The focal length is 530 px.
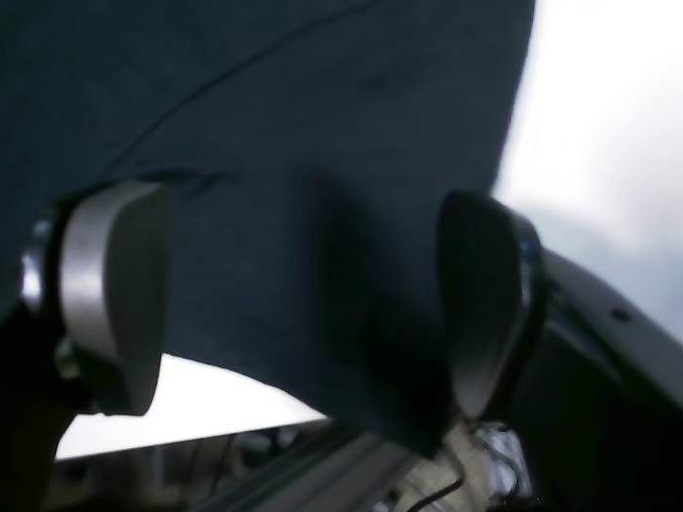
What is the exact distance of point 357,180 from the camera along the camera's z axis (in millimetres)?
210

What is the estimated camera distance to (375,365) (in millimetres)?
208

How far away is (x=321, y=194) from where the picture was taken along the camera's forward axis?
215 mm

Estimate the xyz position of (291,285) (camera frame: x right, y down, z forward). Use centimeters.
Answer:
(-2.2, 1.3, 22.3)

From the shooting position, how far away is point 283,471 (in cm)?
35.7

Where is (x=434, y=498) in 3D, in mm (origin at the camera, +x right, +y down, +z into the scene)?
(164, 436, 949)

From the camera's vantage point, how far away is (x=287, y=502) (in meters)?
0.339

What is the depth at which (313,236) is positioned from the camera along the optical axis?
0.716 feet

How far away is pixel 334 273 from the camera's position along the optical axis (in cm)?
21.5

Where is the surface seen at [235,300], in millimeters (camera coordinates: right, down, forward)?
(-47, 20, 230)

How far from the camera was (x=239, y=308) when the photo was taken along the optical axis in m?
0.229

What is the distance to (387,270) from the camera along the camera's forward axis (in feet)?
0.679
